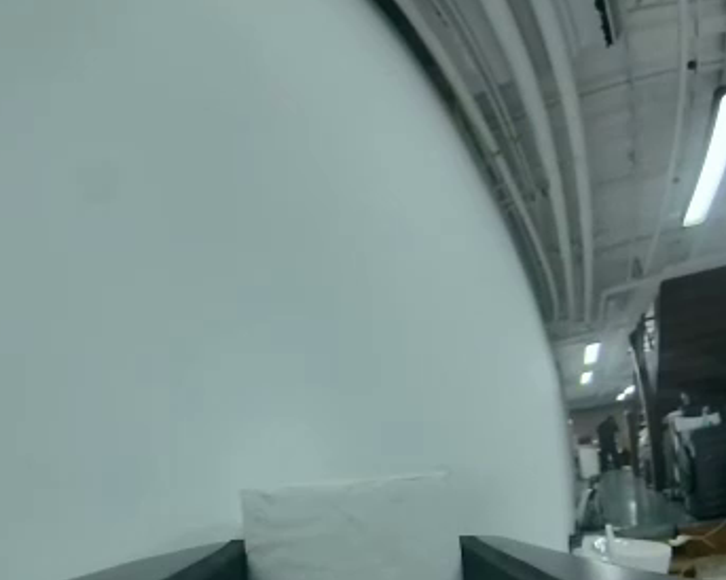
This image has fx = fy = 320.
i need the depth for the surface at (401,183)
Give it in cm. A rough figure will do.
36
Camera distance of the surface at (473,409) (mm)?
327
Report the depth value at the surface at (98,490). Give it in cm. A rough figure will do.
6
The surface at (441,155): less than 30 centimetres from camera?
no
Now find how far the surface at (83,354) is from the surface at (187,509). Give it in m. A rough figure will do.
0.05
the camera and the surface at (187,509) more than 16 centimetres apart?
no
